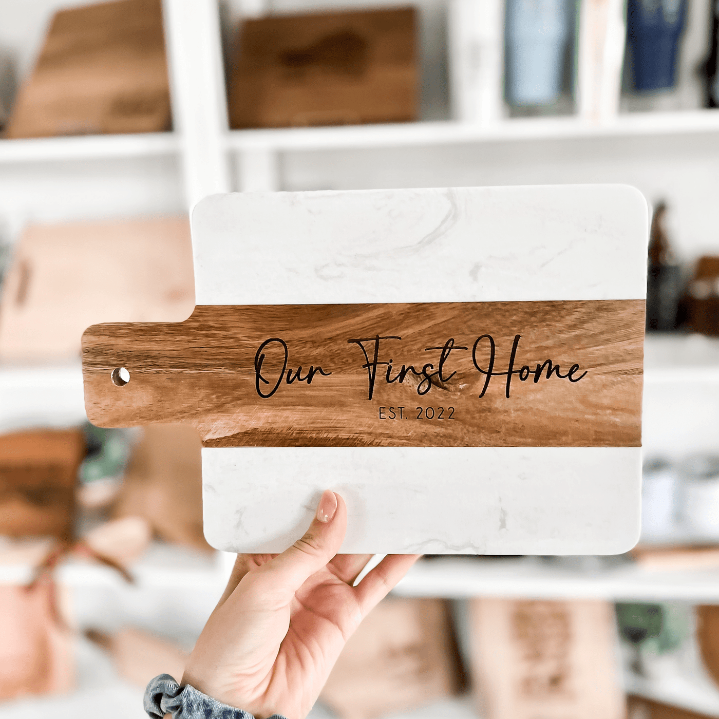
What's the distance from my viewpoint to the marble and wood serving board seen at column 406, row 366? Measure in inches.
Looks like 17.0 inches.
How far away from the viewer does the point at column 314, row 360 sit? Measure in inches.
The point at column 314, row 360 sits about 17.1 inches away.
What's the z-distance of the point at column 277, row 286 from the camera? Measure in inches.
Estimated at 16.9 inches.
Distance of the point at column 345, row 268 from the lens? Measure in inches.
It's about 16.8 inches away.
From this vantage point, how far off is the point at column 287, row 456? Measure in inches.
17.3 inches from the camera.
